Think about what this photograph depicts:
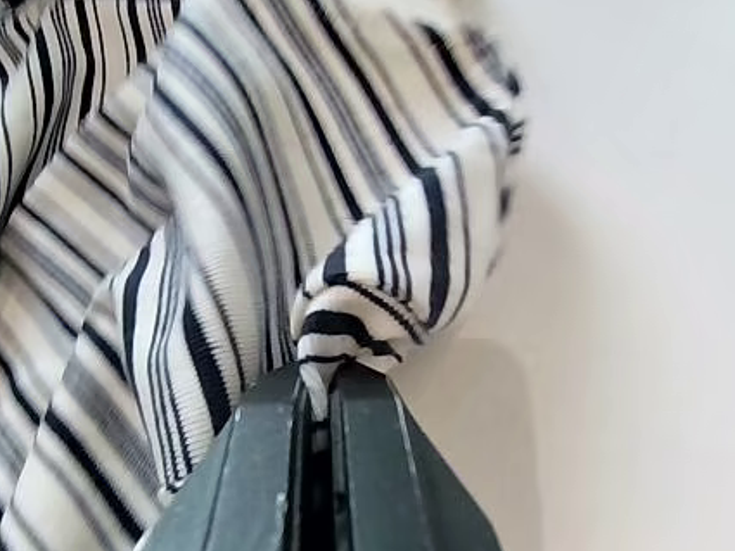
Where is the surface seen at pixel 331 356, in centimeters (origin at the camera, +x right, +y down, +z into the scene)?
(-0.6, 1.3, 8.6)

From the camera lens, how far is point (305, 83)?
0.411ft

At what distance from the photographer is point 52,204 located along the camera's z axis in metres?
0.145

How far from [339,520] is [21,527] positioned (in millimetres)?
73

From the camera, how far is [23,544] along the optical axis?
8.9 cm

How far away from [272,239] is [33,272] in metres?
0.076

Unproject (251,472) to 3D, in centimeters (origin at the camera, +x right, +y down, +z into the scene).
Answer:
(-1.5, 2.5, 6.3)

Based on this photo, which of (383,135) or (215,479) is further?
(383,135)

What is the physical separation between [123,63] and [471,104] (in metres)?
0.127

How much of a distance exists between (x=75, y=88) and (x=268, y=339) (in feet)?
0.423

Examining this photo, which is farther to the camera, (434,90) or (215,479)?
(434,90)

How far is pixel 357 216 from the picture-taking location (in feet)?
0.382

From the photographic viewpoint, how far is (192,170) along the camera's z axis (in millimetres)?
111

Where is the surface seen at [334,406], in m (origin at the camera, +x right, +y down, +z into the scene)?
(-0.005, 0.019, 0.076)

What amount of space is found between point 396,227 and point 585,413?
5.7 cm

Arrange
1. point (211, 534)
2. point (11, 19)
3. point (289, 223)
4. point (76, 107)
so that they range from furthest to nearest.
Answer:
point (11, 19)
point (76, 107)
point (289, 223)
point (211, 534)

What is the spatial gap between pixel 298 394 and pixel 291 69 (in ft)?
0.262

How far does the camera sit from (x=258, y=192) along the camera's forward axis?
11.2 centimetres

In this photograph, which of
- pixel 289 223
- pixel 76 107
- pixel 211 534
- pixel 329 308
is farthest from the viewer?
pixel 76 107

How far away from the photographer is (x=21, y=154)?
0.507 ft

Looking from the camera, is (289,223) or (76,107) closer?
(289,223)

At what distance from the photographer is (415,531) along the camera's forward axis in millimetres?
57

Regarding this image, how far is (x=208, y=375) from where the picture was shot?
3.63 inches
